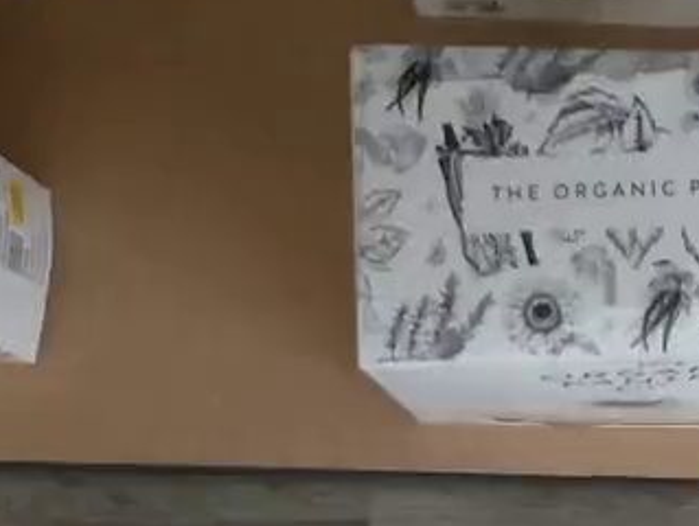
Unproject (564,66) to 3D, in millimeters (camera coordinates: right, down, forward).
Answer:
(41, -38, 253)

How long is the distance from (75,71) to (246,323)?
0.342ft

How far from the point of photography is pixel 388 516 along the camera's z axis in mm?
496

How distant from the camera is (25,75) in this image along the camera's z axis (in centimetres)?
46.5

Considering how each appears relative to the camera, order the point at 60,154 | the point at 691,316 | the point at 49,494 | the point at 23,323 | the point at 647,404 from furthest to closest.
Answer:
1. the point at 49,494
2. the point at 60,154
3. the point at 23,323
4. the point at 647,404
5. the point at 691,316

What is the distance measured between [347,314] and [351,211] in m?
0.04

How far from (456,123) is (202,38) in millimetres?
224

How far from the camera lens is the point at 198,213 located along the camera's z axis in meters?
0.45

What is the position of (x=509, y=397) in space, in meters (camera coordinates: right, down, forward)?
(0.038, 0.032, 0.313)

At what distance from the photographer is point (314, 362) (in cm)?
43.5

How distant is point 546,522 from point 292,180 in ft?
0.53

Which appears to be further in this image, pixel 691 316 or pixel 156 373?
pixel 156 373

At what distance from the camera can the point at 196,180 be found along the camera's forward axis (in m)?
0.45

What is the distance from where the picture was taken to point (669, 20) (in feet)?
1.42

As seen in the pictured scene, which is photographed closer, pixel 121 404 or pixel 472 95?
pixel 472 95

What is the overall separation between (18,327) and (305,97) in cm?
11.9

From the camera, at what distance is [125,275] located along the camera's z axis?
1.467 ft

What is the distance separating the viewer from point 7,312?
41.3 centimetres

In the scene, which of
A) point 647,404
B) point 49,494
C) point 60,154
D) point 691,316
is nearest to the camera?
point 691,316

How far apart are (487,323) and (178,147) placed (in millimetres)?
227

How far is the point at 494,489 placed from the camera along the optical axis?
0.49 m

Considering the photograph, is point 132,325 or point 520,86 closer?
point 520,86

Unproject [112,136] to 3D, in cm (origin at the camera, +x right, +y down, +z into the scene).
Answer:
(-7.8, -4.2, 45.7)
